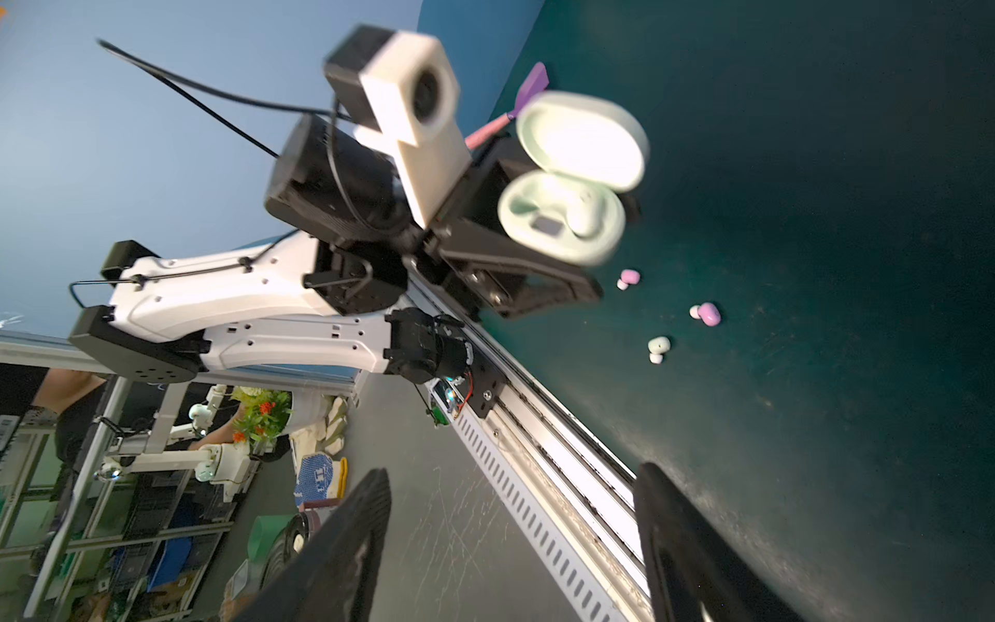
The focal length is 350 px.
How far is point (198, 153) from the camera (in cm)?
54.4
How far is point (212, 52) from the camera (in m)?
0.513
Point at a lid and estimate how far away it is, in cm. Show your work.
Pixel: (582, 137)
Endpoints: (517, 118), (648, 156)
Apparent span = √((648 - 517)² + (156 - 118)²) = 136 px
Physical span ≈ 5.6 cm
Depth = focal length · physical span / apparent span = 350 · 5.6 / 136 = 14.4 cm
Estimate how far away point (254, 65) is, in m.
0.544
